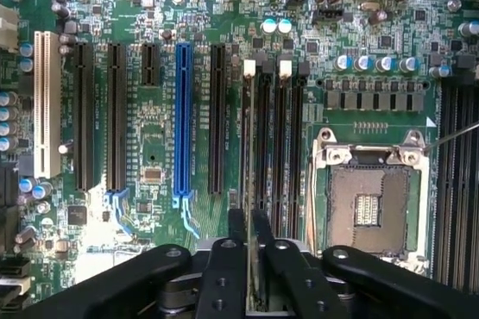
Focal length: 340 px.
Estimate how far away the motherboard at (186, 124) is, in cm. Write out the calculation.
Actual size ≈ 27.2 cm
Edge pixels: (2, 136), (439, 108)
Size in the image = √((439 − 2)² + (136 − 108)²) = 438 px
Distance = focal length × actual size / size in the image = 340 × 27.2 / 438 = 21.1 cm
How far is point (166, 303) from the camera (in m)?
0.092
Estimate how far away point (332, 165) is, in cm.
21.0
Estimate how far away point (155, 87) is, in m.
0.210
